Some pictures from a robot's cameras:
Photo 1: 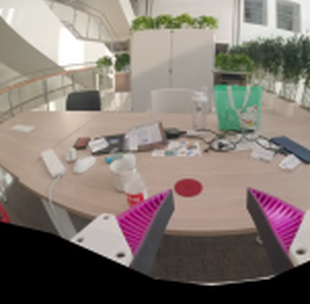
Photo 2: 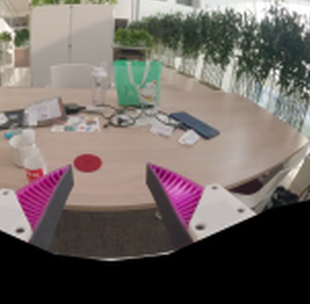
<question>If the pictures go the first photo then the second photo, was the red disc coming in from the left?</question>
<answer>No</answer>
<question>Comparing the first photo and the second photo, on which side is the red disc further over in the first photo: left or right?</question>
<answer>Right</answer>
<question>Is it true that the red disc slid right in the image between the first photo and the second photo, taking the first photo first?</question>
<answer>No</answer>
